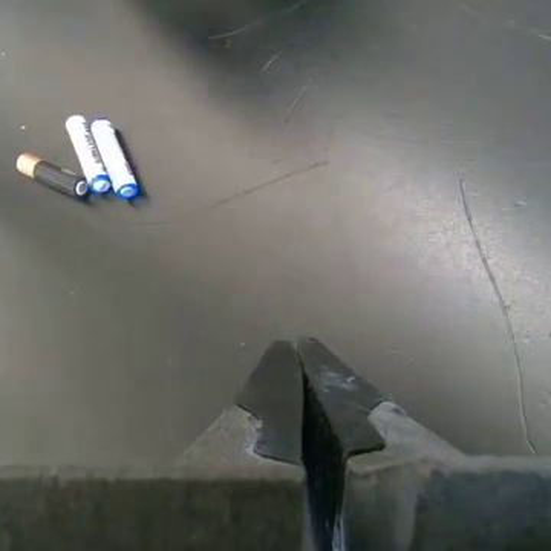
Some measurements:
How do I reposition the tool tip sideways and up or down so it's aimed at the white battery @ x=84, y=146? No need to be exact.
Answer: Left by 0.08 m / up by 0.03 m
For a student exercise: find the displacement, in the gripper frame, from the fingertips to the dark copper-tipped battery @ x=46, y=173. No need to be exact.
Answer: Left by 0.10 m / up by 0.02 m / forward by 0.14 m
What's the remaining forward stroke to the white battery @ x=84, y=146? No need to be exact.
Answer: 0.14 m
